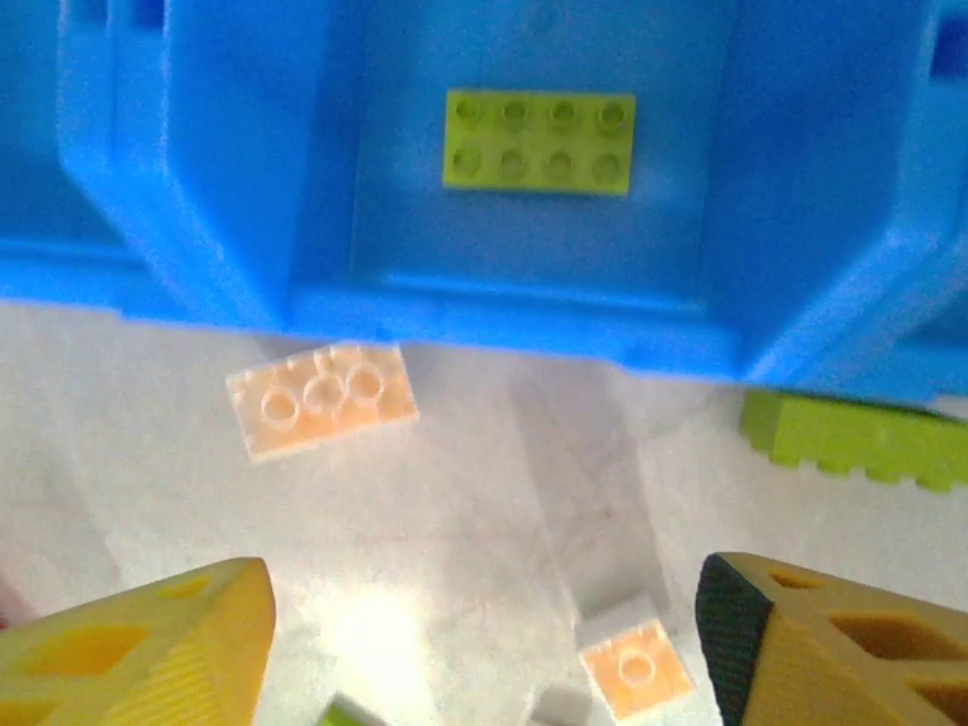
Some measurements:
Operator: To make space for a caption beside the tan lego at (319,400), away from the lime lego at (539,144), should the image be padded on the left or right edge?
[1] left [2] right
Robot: 1
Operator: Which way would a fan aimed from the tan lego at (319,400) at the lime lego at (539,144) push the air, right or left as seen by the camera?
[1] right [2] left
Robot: 1
